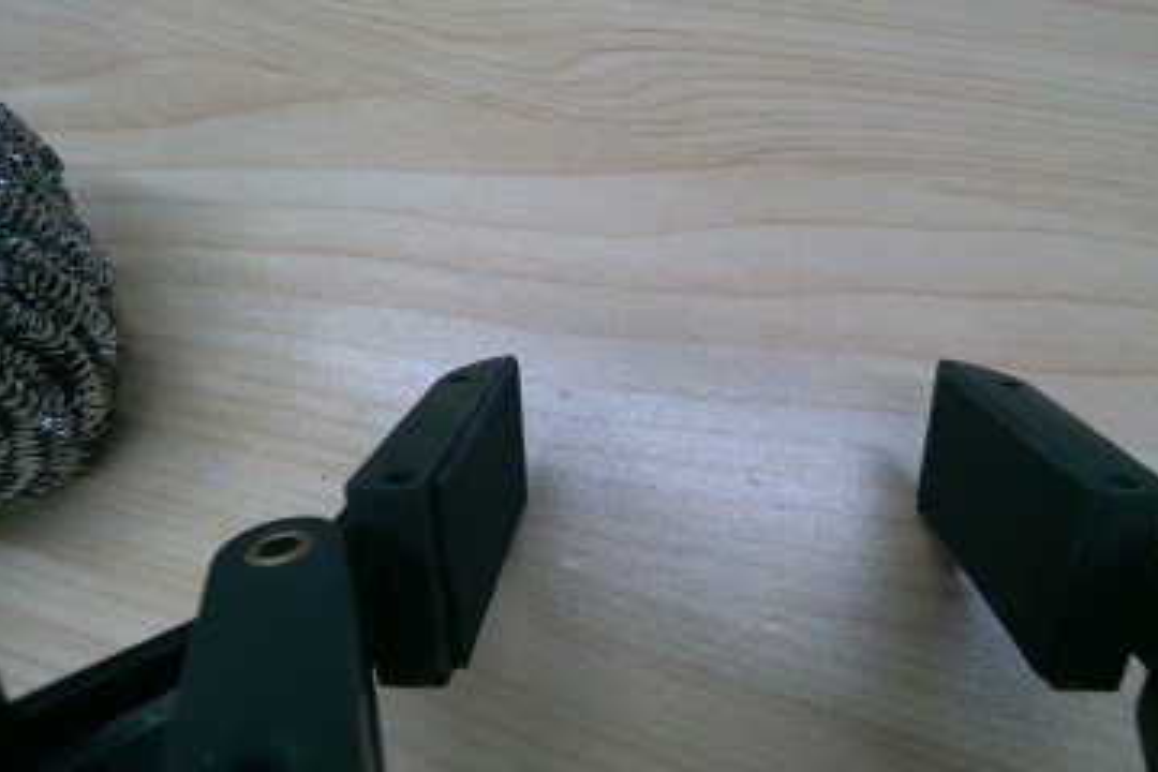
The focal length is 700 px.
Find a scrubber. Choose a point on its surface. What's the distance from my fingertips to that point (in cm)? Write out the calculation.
Where the fingertips would meet: at (723, 426), depth ≈ 11.2 cm
Scrubber: at (36, 371), depth ≈ 9.4 cm
Forward = object depth - fingertip depth = 9.4 - 11.2 = -1.8 cm
Right of the fingertips ≈ -9.4 cm
Down from the fingertips ≈ -0.8 cm
Total distance = √(forward² + right² + down²) = √((-1.8)² + (-9.4)² + (-0.8)²) = 9.6 cm
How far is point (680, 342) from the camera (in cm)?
12.0
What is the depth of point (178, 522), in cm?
10.4
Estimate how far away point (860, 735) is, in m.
0.091
